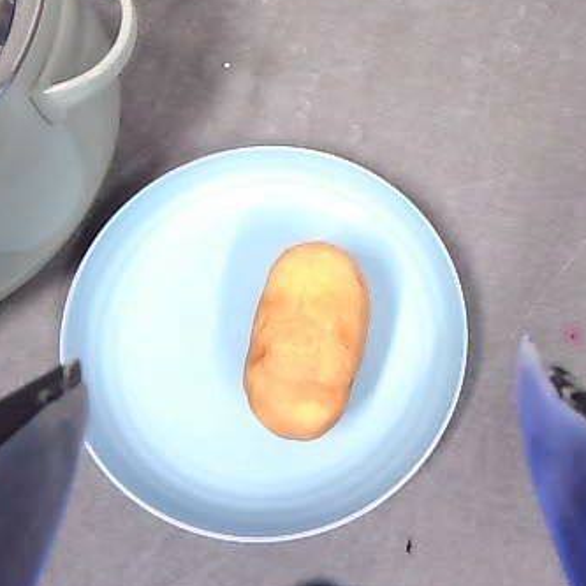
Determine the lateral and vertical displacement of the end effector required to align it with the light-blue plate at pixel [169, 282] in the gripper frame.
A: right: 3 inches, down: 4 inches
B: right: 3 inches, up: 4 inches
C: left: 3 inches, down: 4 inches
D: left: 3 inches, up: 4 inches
C: left: 3 inches, down: 4 inches
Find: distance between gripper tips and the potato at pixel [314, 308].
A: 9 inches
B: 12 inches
A: 9 inches
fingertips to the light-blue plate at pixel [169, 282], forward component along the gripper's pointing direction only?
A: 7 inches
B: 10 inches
B: 10 inches
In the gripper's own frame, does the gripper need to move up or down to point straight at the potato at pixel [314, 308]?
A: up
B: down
B: down
